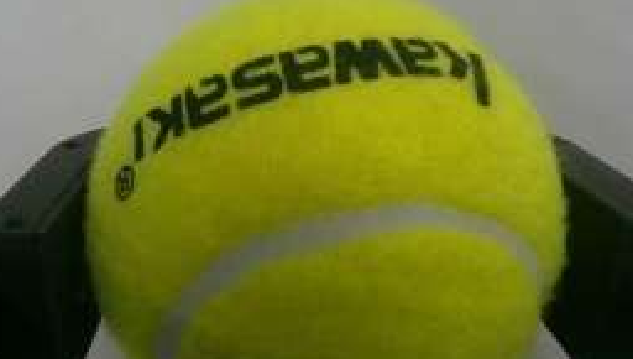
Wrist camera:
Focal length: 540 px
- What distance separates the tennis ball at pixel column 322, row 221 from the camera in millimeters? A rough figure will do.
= 55
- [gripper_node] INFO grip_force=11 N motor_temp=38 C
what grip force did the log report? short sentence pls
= The log reported a grip force of 11 N.
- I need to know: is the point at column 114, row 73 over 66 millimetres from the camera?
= Yes.
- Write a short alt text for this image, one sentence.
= A bright yellow-green Kawasaki tennis ball sits between two dark gripper fingers against a plain light grey background.
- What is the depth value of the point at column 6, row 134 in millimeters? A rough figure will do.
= 119
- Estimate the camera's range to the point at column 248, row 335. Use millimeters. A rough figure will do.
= 58
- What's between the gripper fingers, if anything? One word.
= Ball
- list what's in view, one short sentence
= There's a tennis ball with black lettering, two black gripper fingers and a plain pale grey background.
